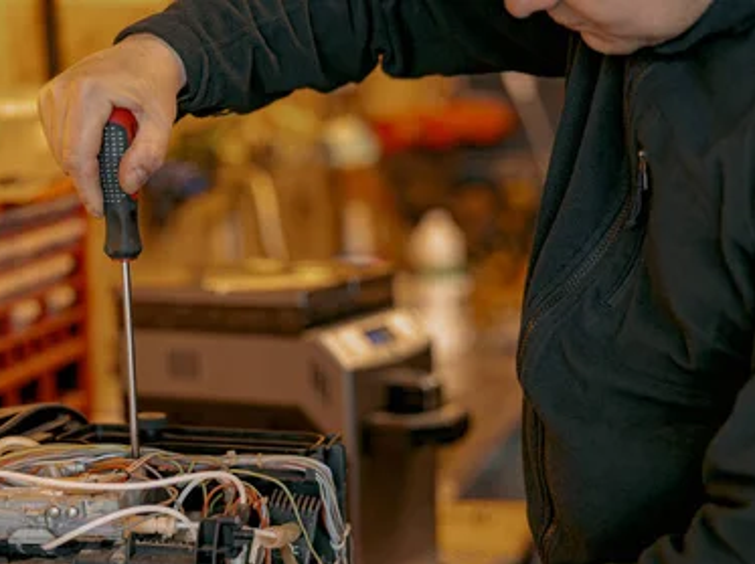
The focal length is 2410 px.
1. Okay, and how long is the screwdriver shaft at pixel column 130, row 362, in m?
From one end to the other, the screwdriver shaft at pixel column 130, row 362 is roughly 0.14 meters.
